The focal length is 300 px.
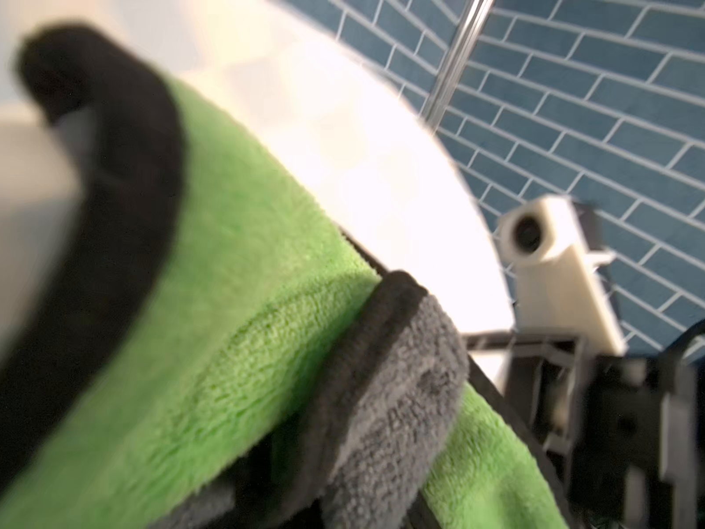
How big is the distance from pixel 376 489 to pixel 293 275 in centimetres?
4.5

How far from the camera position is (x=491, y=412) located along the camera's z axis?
8.7cm

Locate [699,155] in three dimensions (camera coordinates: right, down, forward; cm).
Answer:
(49.3, -14.4, 42.4)

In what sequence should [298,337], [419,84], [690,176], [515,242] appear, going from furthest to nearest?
[419,84] → [690,176] → [515,242] → [298,337]

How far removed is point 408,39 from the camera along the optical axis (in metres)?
0.545

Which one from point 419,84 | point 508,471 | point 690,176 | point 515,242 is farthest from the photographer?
point 419,84

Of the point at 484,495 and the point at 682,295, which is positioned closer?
the point at 484,495

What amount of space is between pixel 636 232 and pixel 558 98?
9.77 inches

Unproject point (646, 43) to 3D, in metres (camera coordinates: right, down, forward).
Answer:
(0.435, -0.305, 0.452)

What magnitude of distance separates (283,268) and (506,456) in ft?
0.261

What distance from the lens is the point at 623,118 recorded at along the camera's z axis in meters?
0.474

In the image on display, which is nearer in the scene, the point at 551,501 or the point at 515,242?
the point at 551,501

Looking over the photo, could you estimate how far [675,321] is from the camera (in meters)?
0.454

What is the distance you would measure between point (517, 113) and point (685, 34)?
21.2cm

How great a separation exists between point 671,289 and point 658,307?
3.1 cm

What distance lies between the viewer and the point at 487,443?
8.2 centimetres

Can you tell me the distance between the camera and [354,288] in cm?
6.8

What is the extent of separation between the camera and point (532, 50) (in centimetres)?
54.8

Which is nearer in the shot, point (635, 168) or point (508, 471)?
point (508, 471)

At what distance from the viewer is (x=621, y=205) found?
0.484 metres

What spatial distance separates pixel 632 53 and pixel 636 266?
0.999 ft

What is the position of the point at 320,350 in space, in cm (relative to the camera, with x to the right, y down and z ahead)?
(-0.7, 1.7, 6.2)

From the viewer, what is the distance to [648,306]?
0.473m
